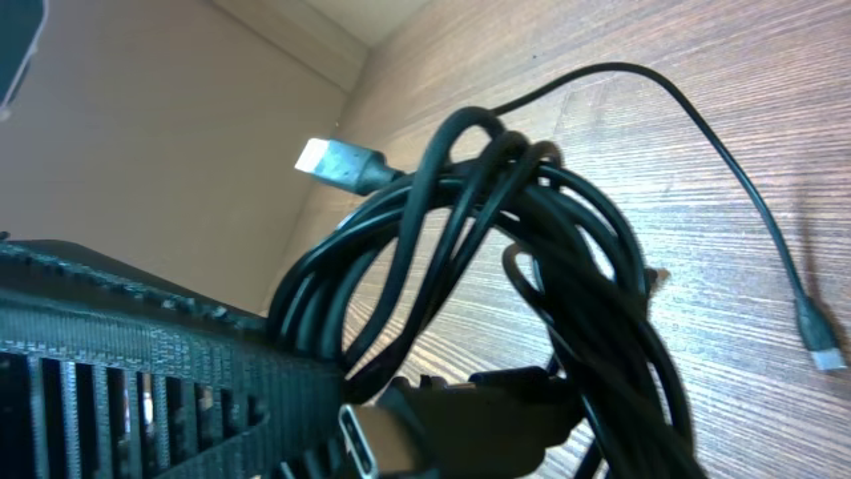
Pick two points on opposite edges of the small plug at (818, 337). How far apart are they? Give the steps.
Actual size ≈ 2.8 cm
Endpoints: (806, 298), (829, 369)
Apparent size = √((829 − 806)² + (369 − 298)²) = 75 px
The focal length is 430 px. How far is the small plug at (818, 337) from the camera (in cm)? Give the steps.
Depth = focal length × actual size ÷ apparent size = 430 × 2.8 ÷ 75 = 16.1 cm
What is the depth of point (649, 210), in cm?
25.3
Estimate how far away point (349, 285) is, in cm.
8.9
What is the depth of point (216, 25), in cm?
76.8
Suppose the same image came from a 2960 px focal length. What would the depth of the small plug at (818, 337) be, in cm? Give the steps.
Depth = focal length × actual size ÷ apparent size = 2960 × 2.8 ÷ 75 = 110.5 cm
